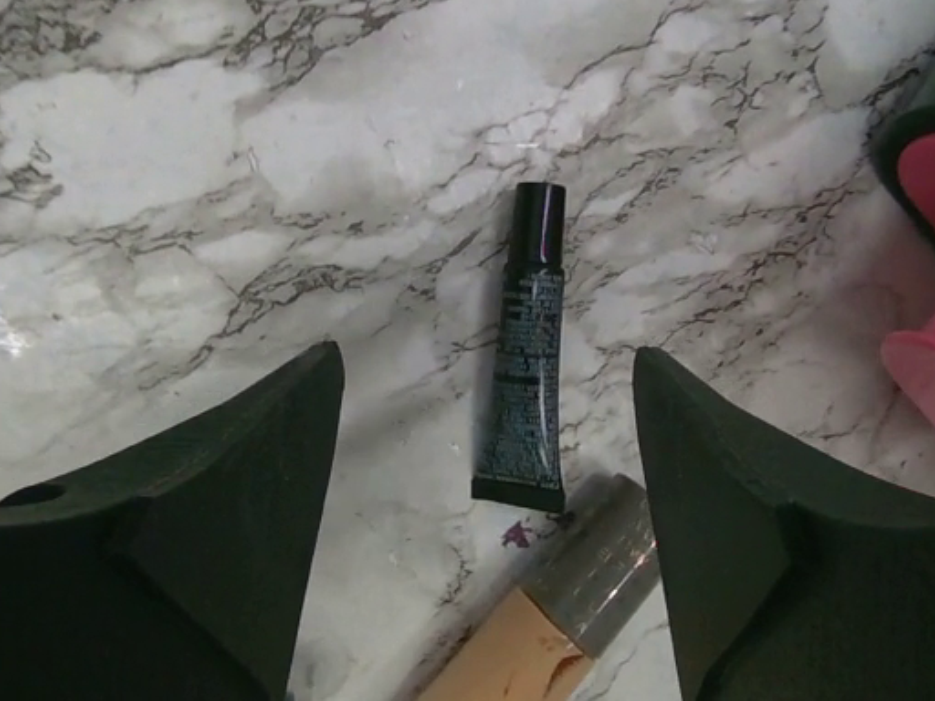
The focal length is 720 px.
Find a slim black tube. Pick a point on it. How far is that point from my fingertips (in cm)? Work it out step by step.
Where the fingertips would meet: at (486, 362), depth ~ 14.9 cm
Slim black tube: at (519, 464), depth ~ 21.3 cm
Ahead = object depth - fingertip depth = 21.3 - 14.9 = 6.4 cm
Right of the fingertips ~ 0.7 cm
Down from the fingertips ~ 3.8 cm
Straight-line distance = sqrt(ahead**2 + right**2 + down**2) = sqrt(6.4**2 + 0.7**2 + 3.8**2) = 7.5 cm
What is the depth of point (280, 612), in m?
0.111
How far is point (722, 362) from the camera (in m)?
0.250
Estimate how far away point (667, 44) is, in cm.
24.4
